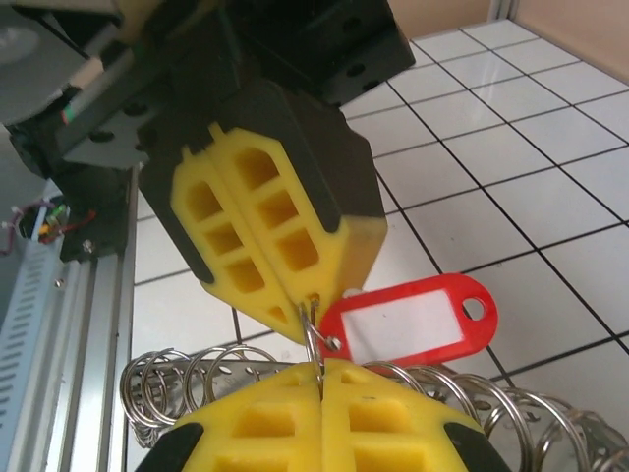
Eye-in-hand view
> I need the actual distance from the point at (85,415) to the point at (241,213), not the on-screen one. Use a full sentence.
From the point at (85,415) to the point at (241,213) it is 313 mm.
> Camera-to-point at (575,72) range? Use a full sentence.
The range from the camera to the point at (575,72) is 588 mm.
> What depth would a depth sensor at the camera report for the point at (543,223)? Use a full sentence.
Along the camera's viewing axis, the point at (543,223) is 401 mm out.
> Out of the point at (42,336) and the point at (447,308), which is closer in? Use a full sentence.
The nearer to the camera, of the point at (42,336) and the point at (447,308), is the point at (447,308).
